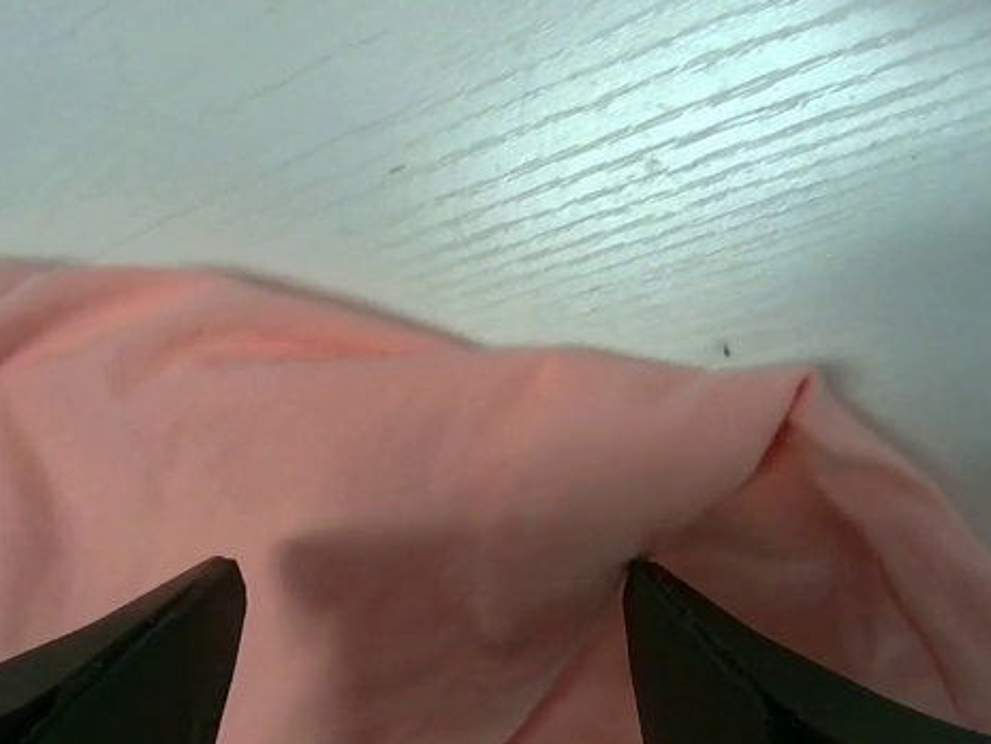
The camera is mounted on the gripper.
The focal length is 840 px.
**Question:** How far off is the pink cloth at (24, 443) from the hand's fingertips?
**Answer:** 113 mm.

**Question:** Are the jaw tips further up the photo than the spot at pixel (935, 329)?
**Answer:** No.

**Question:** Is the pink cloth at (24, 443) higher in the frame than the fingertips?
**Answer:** Yes.

